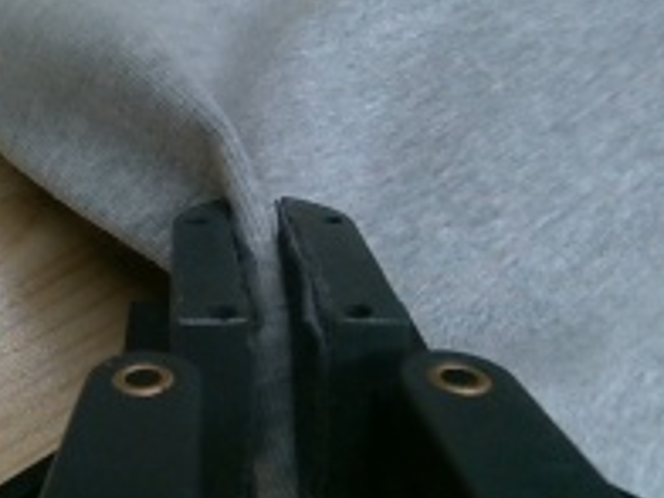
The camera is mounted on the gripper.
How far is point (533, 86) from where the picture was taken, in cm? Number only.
16.3
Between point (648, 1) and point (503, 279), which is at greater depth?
point (648, 1)
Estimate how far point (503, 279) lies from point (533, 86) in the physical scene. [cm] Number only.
4.9
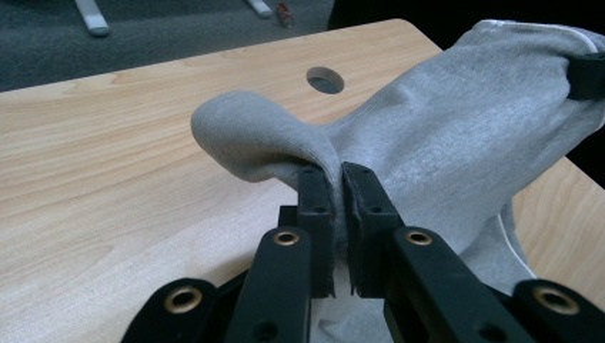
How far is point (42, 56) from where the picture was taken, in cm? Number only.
108.5
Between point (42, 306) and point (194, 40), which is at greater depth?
point (194, 40)
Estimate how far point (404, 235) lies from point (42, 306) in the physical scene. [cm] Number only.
23.2
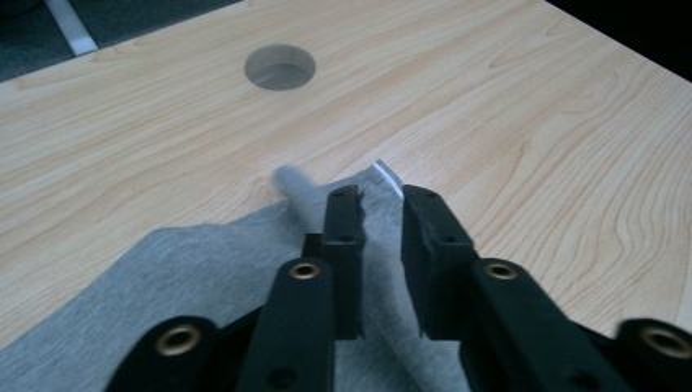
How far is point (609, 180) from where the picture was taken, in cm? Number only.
21.7
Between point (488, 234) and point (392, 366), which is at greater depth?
point (488, 234)
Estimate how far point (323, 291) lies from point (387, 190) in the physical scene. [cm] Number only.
12.5
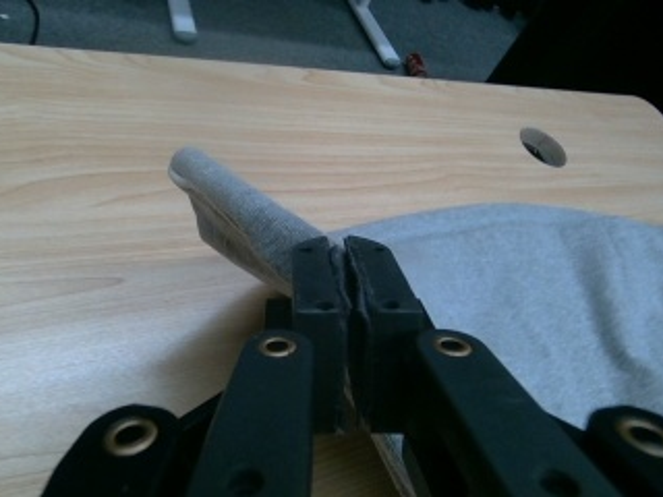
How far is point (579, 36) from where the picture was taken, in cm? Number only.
121.7
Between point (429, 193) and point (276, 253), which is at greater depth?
point (429, 193)
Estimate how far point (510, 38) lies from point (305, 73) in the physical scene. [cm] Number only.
230.2
